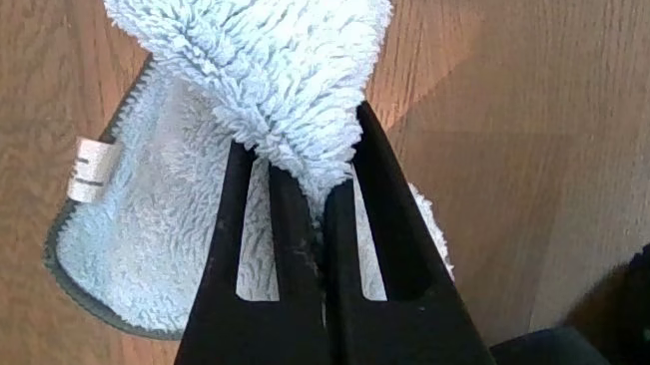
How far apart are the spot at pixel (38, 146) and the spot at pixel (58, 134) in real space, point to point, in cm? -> About 1.9 cm, straight-line.
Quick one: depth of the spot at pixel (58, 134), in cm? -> The depth is 47.0 cm.
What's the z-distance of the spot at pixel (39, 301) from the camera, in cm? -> Depth: 54.7 cm.
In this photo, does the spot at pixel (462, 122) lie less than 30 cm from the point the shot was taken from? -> No
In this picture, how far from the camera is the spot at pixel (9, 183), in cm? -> Close to 48.7 cm.
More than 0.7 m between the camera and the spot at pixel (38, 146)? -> No
